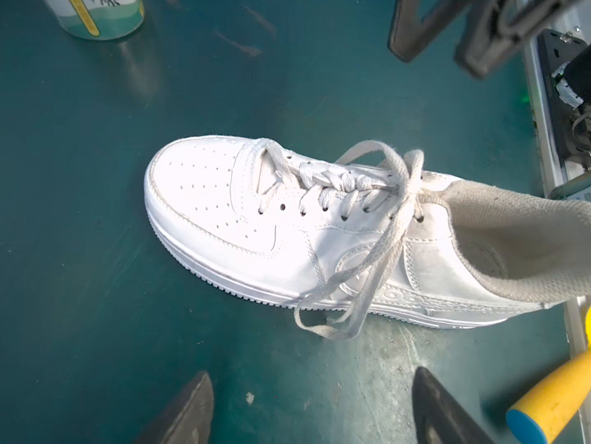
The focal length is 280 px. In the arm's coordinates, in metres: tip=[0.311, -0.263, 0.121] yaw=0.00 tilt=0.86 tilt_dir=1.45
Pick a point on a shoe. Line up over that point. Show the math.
Shoe: pixel (431, 249)
Where the gripper would land: (286, 363)
Gap right in the image: about 0.066 m
Gap up in the image: about 0.052 m
Image right, in the arm's axes = (cos(yaw), sin(yaw)) = (cos(0.00), sin(0.00)) = (1.000, 0.000)
Image up, in the arm's axes = (-sin(yaw), cos(yaw)) = (0.000, 1.000)
Move = gap right * image right + gap up * image up = 0.066 * (1.000, 0.000) + 0.052 * (0.000, 1.000) = (0.066, 0.052) m
Target = tip + move = (0.311, -0.263) + (0.066, 0.052) = (0.377, -0.211) m
Length of the move = sqrt(0.066^2 + 0.052^2) = 0.084 m
Lined up before moving (within 0.02 m)? 0.084 >= 0.02, so no
